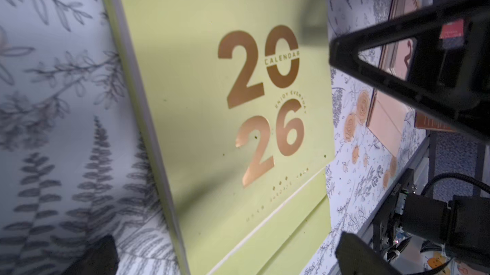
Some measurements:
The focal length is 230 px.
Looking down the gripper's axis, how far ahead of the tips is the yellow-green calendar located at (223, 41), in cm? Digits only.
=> 5.4
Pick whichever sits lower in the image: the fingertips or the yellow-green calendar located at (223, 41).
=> the fingertips
